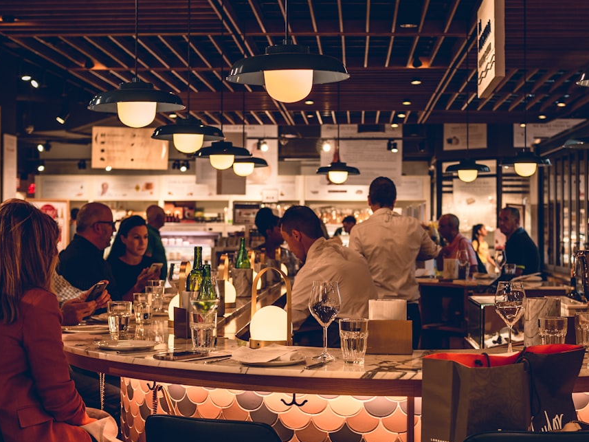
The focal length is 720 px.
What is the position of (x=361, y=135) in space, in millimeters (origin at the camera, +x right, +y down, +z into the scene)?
(1237, -1579, 13336)

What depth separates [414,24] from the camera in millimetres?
6841

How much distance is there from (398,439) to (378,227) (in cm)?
303

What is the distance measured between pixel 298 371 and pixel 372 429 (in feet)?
1.41

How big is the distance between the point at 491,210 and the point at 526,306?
11.3m

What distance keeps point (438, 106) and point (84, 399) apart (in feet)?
28.6

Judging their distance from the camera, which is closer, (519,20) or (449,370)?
(449,370)

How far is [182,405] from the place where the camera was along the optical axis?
3.07 m

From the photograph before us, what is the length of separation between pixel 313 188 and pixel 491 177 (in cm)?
356

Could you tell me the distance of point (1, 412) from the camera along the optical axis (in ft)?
7.81

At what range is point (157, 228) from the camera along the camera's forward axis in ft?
28.8

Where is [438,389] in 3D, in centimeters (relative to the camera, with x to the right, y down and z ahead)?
(40, 47, 199)

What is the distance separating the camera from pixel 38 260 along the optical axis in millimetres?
2538

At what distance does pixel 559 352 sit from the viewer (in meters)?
2.09

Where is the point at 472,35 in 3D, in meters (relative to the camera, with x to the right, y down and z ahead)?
(1.63, -1.70, 6.60)

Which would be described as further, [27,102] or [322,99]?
[27,102]

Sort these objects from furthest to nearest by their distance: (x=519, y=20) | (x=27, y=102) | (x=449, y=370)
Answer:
(x=27, y=102), (x=519, y=20), (x=449, y=370)

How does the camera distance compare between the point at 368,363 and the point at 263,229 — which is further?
the point at 263,229

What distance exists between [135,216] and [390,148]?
7.77 m

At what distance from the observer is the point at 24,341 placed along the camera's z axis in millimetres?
2414

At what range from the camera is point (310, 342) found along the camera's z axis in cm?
366

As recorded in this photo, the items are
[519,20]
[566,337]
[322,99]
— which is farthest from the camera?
[322,99]

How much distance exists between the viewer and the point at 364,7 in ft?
22.6
